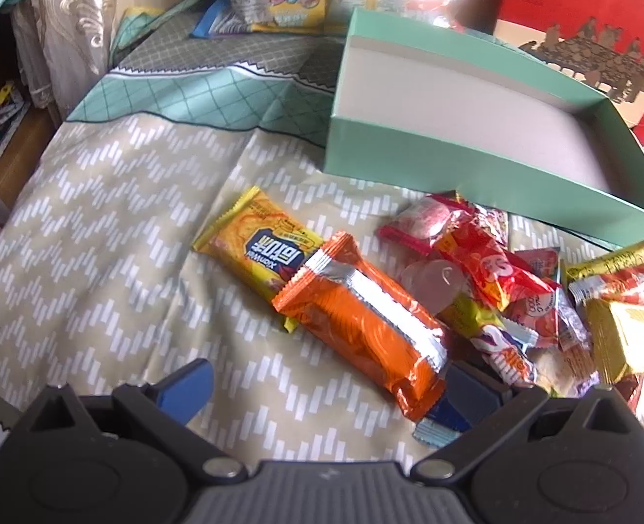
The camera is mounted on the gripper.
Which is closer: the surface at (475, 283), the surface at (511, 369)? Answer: surface at (511, 369)
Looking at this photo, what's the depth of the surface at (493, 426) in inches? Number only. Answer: 2.8
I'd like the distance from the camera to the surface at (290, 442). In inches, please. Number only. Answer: 7.5
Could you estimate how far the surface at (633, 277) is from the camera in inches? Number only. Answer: 8.4
